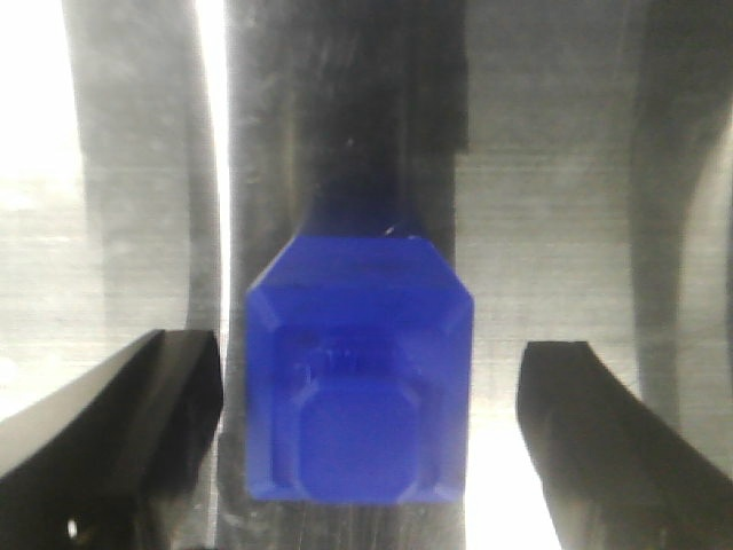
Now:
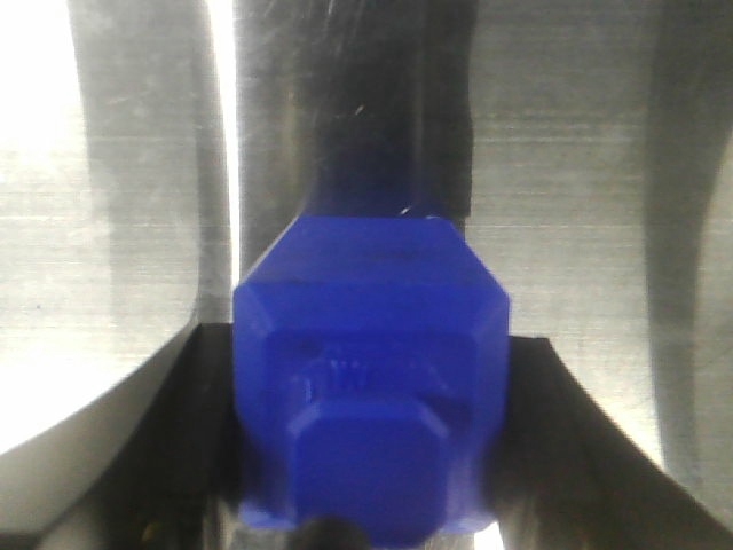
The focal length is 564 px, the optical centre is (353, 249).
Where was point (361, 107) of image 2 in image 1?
[350, 142]
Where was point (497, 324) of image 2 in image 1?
[464, 320]
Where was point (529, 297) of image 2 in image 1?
[499, 307]
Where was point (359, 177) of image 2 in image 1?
[348, 201]
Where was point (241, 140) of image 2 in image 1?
[242, 170]
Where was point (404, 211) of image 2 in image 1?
[388, 232]
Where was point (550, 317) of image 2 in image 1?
[518, 325]
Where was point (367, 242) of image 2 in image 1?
[356, 256]
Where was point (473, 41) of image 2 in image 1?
[446, 86]
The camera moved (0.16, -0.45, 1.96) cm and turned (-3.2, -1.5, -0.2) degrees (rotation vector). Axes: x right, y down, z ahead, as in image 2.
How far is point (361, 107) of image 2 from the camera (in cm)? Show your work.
Match in image 1: (350, 142)
Lens distortion: small
Corrected for the turn = (350, 142) rotated by (3.2, 1.5, 0.2) degrees = (365, 109)
Parallax in x = 365 - 361 = 4 px, too small to triangulate
Depth ≈ 14.5 cm
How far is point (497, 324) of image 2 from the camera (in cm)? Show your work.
Match in image 1: (464, 320)
Lens distortion: small
Corrected for the turn = (464, 320) rotated by (3.2, 1.5, 0.2) degrees = (479, 289)
Parallax in y = 289 - 324 = -35 px
Pixels from centre = 289 - 249 = 40 px
Depth = (focal length · move down - pixels from centre · move ahead) / parallax = (564 · (-0.45) - 40 · 1.96) / (-35) = (-253.8 - 78.4) / (-35) = -332.2 / (-35) = 9.5 cm
